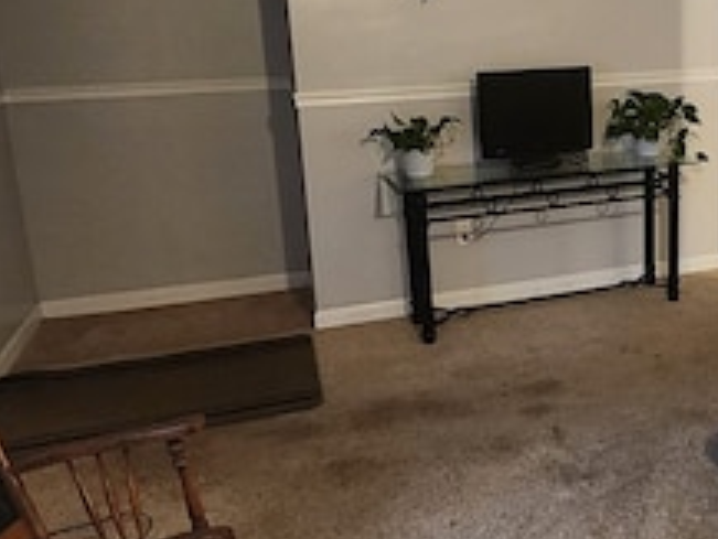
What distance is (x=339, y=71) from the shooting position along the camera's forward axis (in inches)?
154

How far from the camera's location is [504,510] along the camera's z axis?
2513 mm

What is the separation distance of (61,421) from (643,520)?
2080 mm

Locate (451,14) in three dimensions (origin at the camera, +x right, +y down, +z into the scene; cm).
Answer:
(41, -110, 387)

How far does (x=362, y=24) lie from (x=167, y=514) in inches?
81.5

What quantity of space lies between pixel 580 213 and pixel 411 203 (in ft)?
2.96

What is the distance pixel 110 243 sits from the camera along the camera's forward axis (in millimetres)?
4648

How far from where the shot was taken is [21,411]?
365 cm

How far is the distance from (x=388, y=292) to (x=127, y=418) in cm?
120

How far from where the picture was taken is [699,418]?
285cm

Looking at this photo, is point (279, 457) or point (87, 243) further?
point (87, 243)

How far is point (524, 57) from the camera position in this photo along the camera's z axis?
396 centimetres

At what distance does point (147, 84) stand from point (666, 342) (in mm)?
2610

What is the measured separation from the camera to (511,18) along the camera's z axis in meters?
3.90

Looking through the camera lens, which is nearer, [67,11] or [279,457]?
[279,457]

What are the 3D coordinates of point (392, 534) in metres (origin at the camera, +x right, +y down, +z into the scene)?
(0.11, 0.70, 2.50)

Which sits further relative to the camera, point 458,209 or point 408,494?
point 458,209

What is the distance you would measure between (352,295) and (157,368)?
82 cm

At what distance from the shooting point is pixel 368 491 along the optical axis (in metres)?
2.74

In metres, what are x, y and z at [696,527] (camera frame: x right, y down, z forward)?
(0.89, 0.69, 2.27)

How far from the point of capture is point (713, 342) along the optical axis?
11.3 ft
